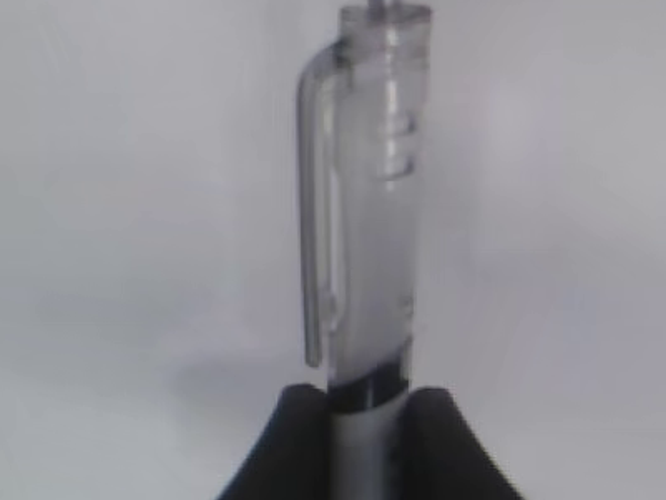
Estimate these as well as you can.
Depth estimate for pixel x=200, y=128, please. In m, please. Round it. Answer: 0.14 m
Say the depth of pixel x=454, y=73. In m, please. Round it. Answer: 0.14 m
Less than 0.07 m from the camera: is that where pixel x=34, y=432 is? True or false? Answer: false
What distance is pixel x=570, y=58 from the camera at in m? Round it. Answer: 0.13 m
